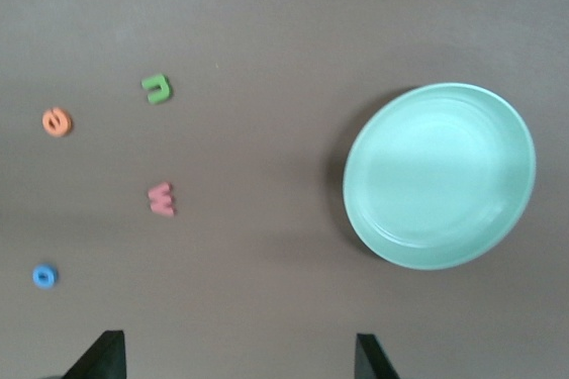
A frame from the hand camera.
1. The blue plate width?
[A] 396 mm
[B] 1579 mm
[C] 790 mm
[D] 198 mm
D
